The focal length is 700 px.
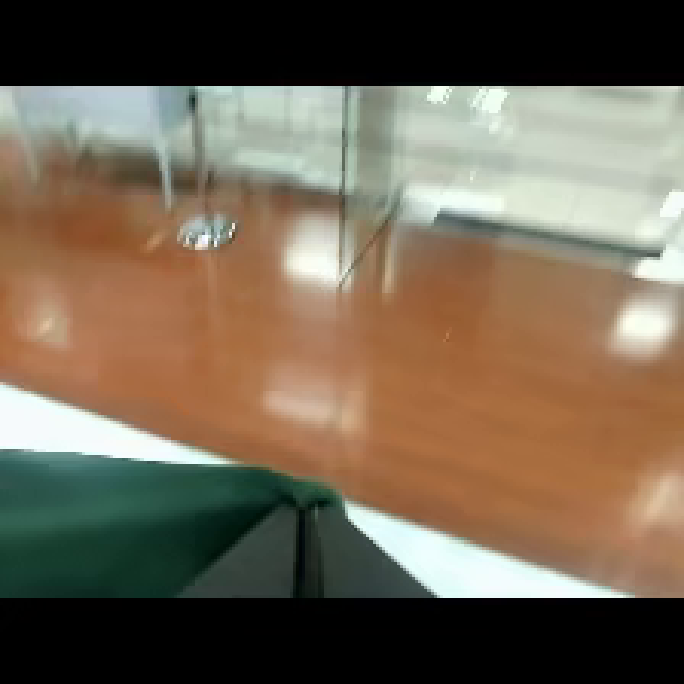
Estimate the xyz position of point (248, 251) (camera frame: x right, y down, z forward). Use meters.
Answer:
(-0.091, -0.242, 1.321)

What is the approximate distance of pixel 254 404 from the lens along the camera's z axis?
1.003 meters

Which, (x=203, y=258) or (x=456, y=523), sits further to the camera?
(x=203, y=258)

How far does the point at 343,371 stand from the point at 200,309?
0.289 meters

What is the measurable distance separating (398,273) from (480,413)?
14.52 inches

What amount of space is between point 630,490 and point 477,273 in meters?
0.504

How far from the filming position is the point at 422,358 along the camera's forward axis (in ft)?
3.512

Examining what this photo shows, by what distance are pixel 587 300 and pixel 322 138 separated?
600mm

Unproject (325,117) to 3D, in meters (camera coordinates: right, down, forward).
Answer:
(0.055, -0.511, 1.361)

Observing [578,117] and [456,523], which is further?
[578,117]

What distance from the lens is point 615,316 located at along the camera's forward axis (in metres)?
1.140

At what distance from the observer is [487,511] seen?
847mm

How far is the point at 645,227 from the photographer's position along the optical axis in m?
1.231

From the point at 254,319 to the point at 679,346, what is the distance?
665mm

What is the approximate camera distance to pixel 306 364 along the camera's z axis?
1.068 m

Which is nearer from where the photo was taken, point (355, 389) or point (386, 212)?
point (355, 389)

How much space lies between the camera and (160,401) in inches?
39.83

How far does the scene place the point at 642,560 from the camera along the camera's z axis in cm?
79.0

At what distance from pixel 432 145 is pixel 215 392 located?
0.654m

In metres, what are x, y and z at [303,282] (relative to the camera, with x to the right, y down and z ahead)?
(0.012, -0.173, 1.238)

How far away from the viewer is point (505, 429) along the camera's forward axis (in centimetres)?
95.3
